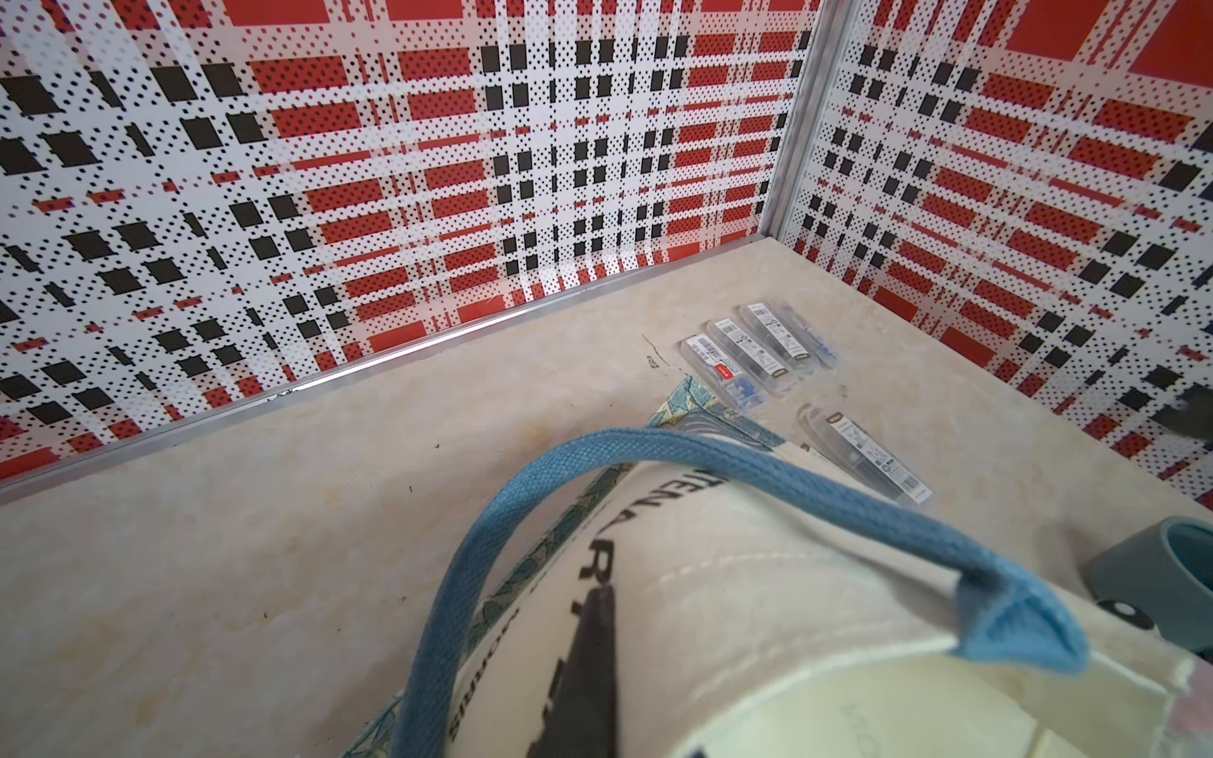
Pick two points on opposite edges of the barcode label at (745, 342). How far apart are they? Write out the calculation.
Actual size ≈ 10.8 cm
Endpoints: (721, 320), (781, 375)
Size in pixels = √((781 − 721)² + (375 − 320)²) = 81 px
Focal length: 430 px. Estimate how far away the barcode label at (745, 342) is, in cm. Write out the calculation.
Depth = focal length × actual size ÷ size in pixels = 430 × 10.8 ÷ 81 = 57.3 cm
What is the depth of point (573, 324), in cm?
59.2
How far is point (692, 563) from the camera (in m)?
0.090
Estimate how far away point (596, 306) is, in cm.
62.2
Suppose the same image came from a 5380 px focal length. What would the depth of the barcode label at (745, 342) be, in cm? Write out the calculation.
Depth = focal length × actual size ÷ size in pixels = 5380 × 10.8 ÷ 81 = 717.3 cm
